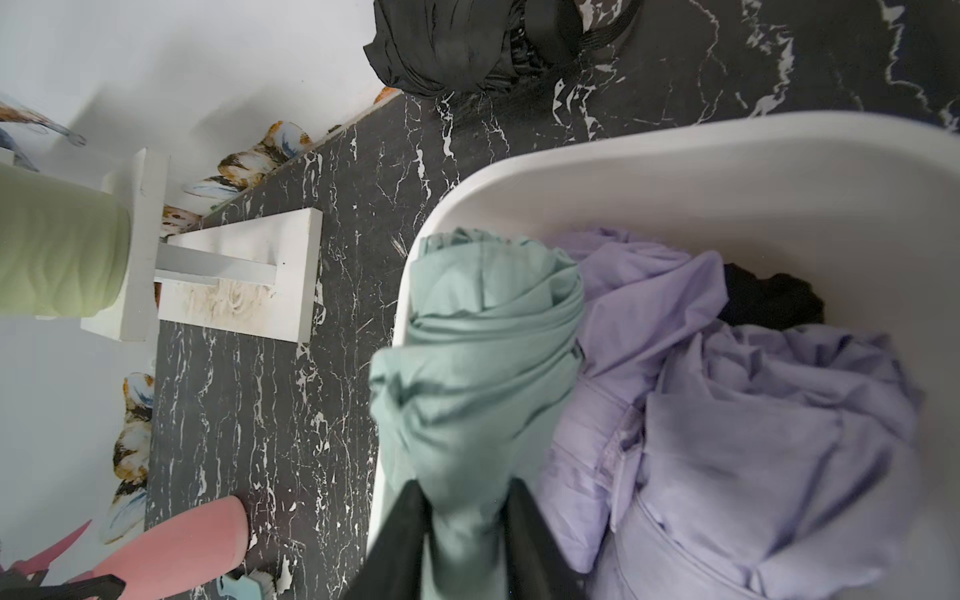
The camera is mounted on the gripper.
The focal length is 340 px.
The planar move that aligns the end effector with the white oblong plastic storage box at pixel [825, 196] is 97 millimeters to the right and 71 millimeters up.
As shown by the wrist cam, the gripper reaches the fabric at pixel [468, 390] in aim by moving up.
From the look of it, the fabric at pixel [468, 390] is 81 millimeters from the camera.
Looking down the gripper's axis, the fingertips are behind the white oblong plastic storage box at pixel [825, 196] by 32 millimeters.
